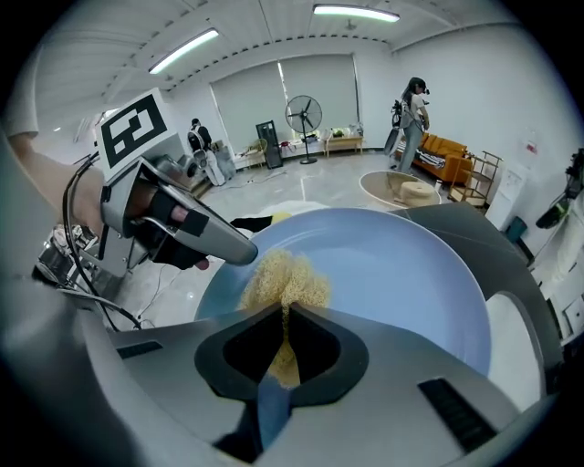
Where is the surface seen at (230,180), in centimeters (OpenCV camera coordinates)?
(-140.1, -126.2, 291.7)

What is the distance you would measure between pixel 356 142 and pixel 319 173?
1.332 m

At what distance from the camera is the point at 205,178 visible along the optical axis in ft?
9.460

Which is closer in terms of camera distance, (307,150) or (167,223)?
(167,223)

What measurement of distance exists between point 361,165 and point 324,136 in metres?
1.159

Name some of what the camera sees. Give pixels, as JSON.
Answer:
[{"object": "sponge", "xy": [284, 278]}]

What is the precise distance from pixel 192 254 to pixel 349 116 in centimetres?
388.1

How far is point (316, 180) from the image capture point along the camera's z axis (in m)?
2.040

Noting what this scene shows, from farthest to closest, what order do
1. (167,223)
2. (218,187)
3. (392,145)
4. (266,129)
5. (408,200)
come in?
(218,187) > (266,129) > (392,145) > (408,200) > (167,223)

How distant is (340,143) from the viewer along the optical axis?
2.522 m

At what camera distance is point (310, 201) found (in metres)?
1.642

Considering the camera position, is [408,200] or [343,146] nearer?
[408,200]

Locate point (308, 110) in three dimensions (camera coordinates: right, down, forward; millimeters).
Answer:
(333, -2311, 2048)

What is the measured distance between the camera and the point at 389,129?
96.15 inches

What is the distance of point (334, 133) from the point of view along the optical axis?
2.567 m

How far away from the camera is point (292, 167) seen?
2.690 m

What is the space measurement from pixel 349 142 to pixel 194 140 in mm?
3093

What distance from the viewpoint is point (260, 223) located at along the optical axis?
1.050m
